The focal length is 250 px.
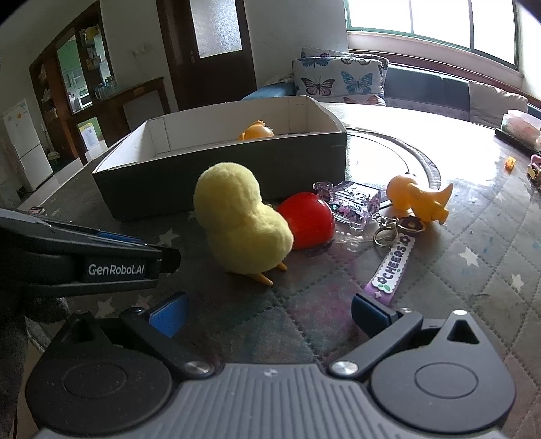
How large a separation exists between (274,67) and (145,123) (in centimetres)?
182.7

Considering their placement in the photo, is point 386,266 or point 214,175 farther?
point 386,266

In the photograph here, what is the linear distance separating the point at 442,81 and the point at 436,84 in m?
0.060

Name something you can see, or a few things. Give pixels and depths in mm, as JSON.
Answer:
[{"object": "red ball", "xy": [309, 220], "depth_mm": 202}, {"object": "plush chick", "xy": [242, 220], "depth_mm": 155}]

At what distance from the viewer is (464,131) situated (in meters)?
0.409

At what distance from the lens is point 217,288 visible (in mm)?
191

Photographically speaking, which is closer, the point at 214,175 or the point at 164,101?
the point at 214,175

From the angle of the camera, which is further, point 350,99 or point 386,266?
point 350,99

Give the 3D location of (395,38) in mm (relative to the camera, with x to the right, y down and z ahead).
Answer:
(1201, -1872, 1628)

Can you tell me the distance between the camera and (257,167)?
0.241 meters

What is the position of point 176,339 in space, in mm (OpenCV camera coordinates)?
(-66, 75, 160)

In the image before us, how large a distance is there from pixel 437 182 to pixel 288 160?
197 millimetres

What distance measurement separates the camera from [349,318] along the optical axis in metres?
0.157

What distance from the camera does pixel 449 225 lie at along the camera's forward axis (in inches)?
8.15

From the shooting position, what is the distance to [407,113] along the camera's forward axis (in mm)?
491

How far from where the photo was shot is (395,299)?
0.162 metres

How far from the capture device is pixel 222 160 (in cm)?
23.2

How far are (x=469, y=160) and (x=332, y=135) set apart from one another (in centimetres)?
28.4
